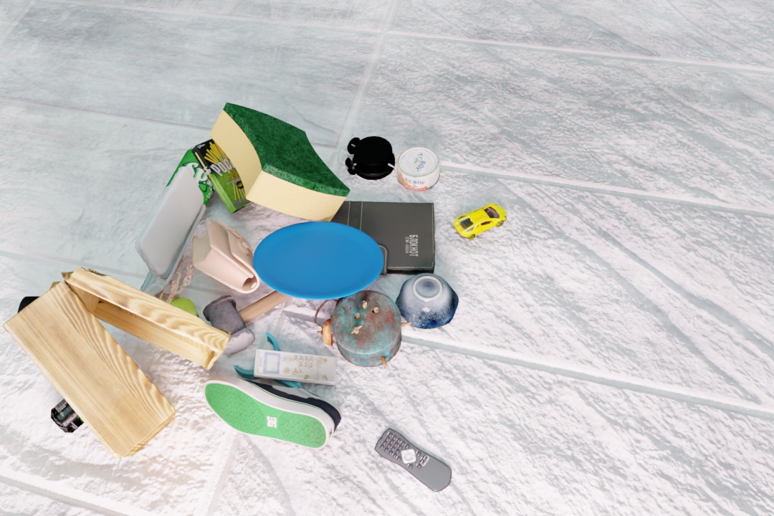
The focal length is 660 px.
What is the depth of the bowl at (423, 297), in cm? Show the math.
Endpoints: (395, 301), (458, 301)
True size ~ 10.9 cm
Size in pixels = 458 - 395 = 63 px
Depth = focal length * true size / size in pixels = 660 * 10.9 / 63 = 114.2 cm
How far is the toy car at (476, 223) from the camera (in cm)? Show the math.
Endpoints: (457, 231), (504, 209)
True size ~ 9.8 cm
Size in pixels = sqrt((504 - 457)**2 + (231 - 209)**2) = 52 px
Depth = focal length * true size / size in pixels = 660 * 9.8 / 52 = 124.4 cm
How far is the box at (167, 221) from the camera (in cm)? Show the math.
Endpoints: (198, 174), (140, 289)
True size ~ 23.2 cm
Size in pixels = sqrt((198 - 140)**2 + (289 - 174)**2) = 129 px
Depth = focal length * true size / size in pixels = 660 * 23.2 / 129 = 118.7 cm
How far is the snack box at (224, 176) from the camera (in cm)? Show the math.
Endpoints: (202, 142), (241, 209)
True size ~ 15.3 cm
Size in pixels = sqrt((241 - 202)**2 + (209 - 142)**2) = 78 px
Depth = focal length * true size / size in pixels = 660 * 15.3 / 78 = 129.5 cm
